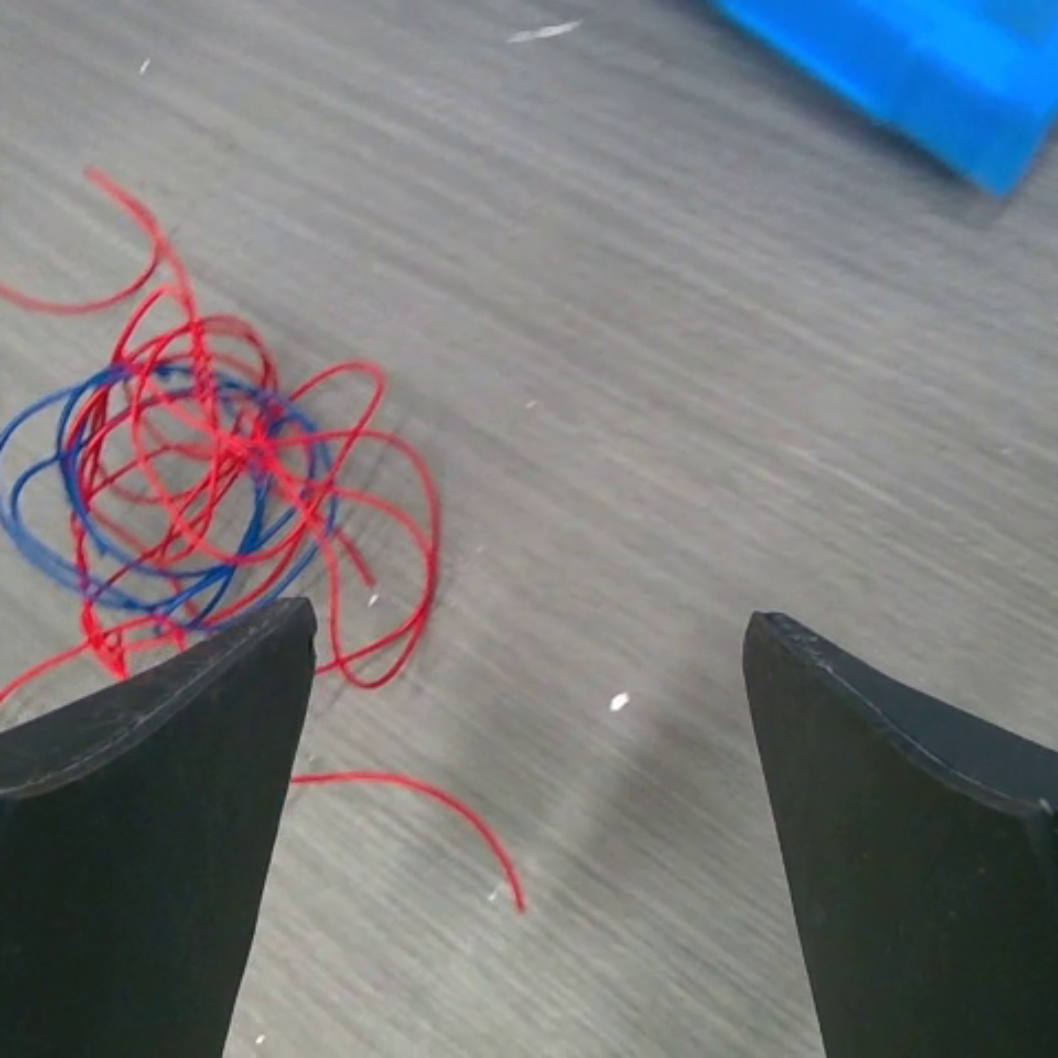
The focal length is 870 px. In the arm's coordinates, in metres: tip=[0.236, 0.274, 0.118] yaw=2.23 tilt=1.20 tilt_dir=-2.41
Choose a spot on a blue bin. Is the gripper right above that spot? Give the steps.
Blue bin: at (970, 78)
Spot straight below the gripper: (590, 703)
Error right in the image ~ 0.106 m
Error up in the image ~ 0.150 m
Image right, in the arm's axes = (cos(yaw), sin(yaw)) = (cos(2.23), sin(2.23)) = (-0.612, 0.790)
Image up, in the arm's axes = (-sin(yaw), cos(yaw)) = (-0.790, -0.612)
Move = error right * image right + error up * image up = 0.106 * (-0.612, 0.790) + 0.150 * (-0.790, -0.612) = (-0.183, -0.008) m
New position = tip + move = (0.236, 0.274) + (-0.183, -0.008) = (0.053, 0.266) m
Distance to move = sqrt((-0.183)**2 + (-0.008)**2) = 0.183 m
Lined up (within 0.02 m)? 0.183 >= 0.02, so no
